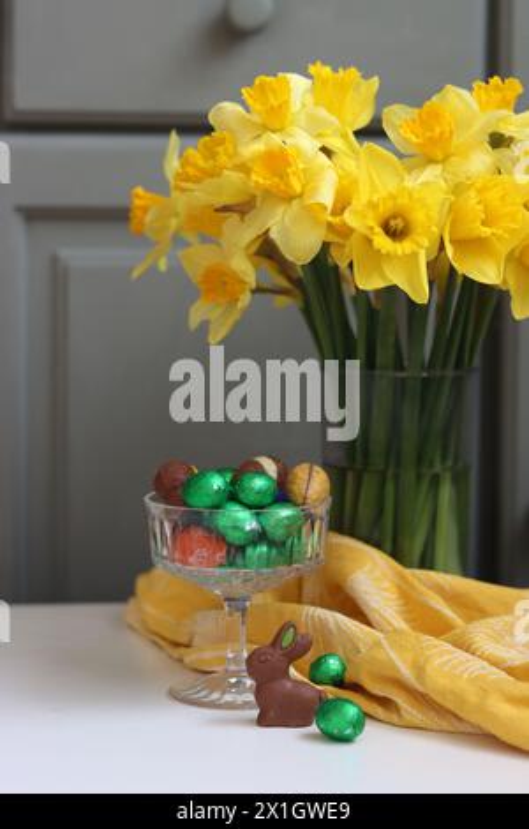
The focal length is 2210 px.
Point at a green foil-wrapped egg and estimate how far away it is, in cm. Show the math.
Position in the image: (237, 524)
Edges: (219, 510), (256, 537)
Span in the image = sqrt((256 - 219)^2 + (537 - 510)^2) = 46 px
True span ≈ 2.4 cm
Depth = focal length * true span / span in the image = 2210 * 2.4 / 46 = 115.3 cm
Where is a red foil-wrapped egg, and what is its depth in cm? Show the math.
Position in the image: (198, 547)
Edges: (173, 540), (224, 554)
Span in the image = sqrt((224 - 173)^2 + (554 - 540)^2) = 53 px
True span ≈ 2.9 cm
Depth = focal length * true span / span in the image = 2210 * 2.9 / 53 = 120.9 cm
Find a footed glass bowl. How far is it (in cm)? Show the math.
Position in the image: (235, 572)
Edges: (210, 706), (245, 508)
Span in the image = sqrt((245 - 210)^2 + (706 - 508)^2) = 201 px
True span ≈ 10.9 cm
Depth = focal length * true span / span in the image = 2210 * 10.9 / 201 = 119.8 cm
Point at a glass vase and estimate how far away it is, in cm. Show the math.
Position in the image: (409, 468)
Edges: (406, 565), (417, 373)
Span in the image = sqrt((417 - 406)^2 + (565 - 373)^2) = 192 px
True span ≈ 11.5 cm
Depth = focal length * true span / span in the image = 2210 * 11.5 / 192 = 132.4 cm
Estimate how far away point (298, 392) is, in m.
1.483
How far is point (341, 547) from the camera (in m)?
1.310
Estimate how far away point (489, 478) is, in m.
1.526
